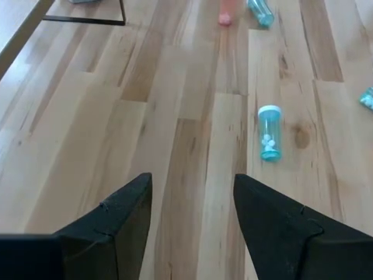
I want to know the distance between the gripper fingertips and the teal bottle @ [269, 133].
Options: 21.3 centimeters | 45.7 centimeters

21.3 centimeters

